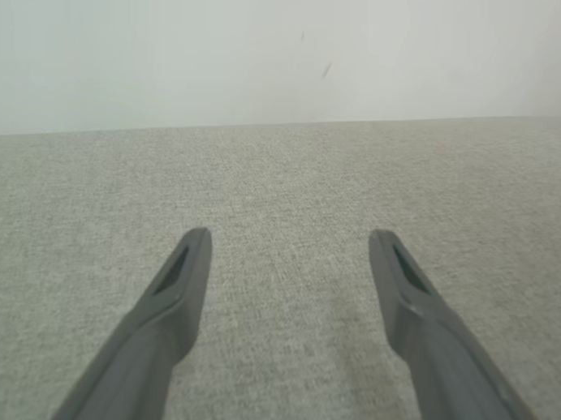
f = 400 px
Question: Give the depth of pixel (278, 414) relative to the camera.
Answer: 0.092 meters.

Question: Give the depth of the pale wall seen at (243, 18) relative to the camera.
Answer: 0.419 meters.

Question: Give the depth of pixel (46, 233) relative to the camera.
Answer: 0.144 meters.

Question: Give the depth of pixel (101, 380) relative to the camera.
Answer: 0.064 meters.

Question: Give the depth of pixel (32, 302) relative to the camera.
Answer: 0.115 meters.

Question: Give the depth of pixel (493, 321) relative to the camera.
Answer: 0.123 meters.

